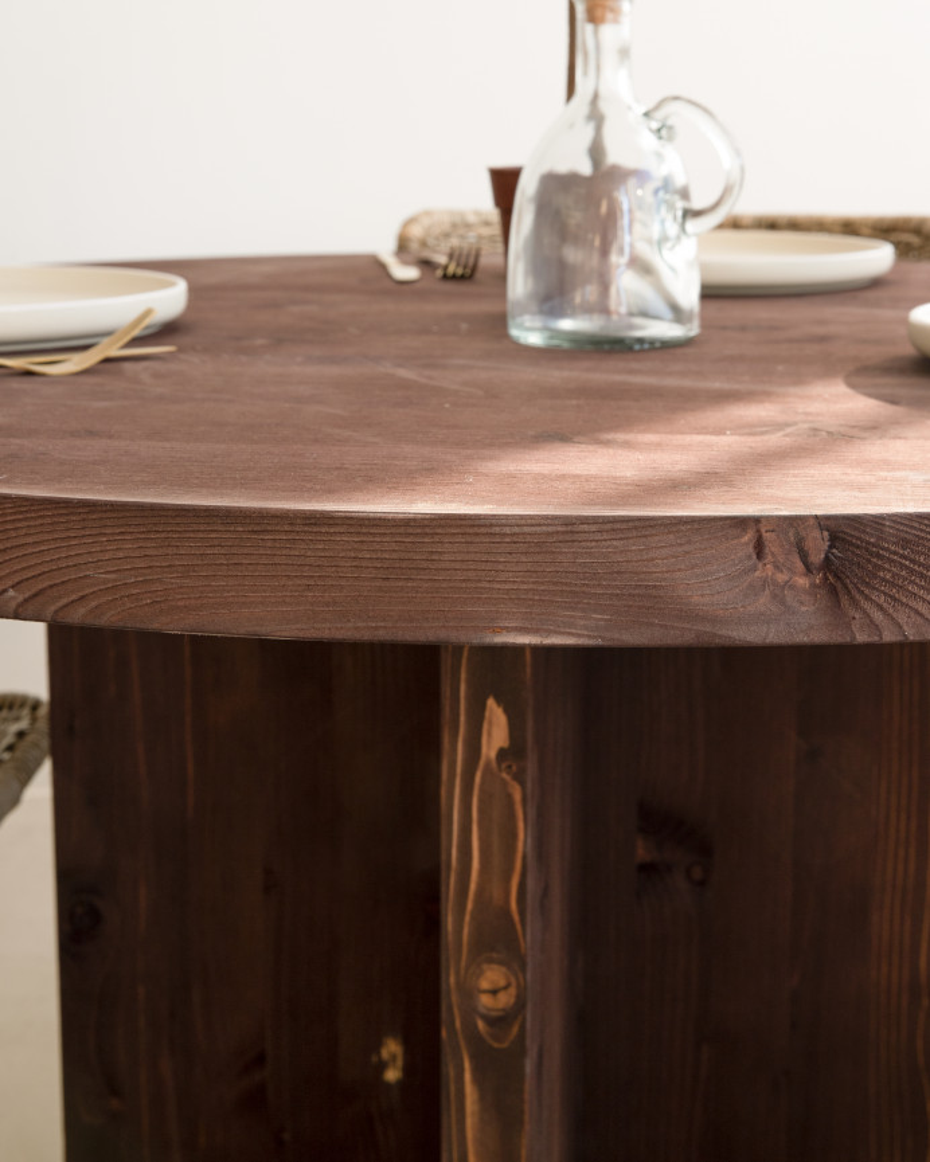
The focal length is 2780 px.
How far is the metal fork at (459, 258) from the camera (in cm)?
218.4
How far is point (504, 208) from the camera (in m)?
1.990
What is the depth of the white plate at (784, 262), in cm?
200.5
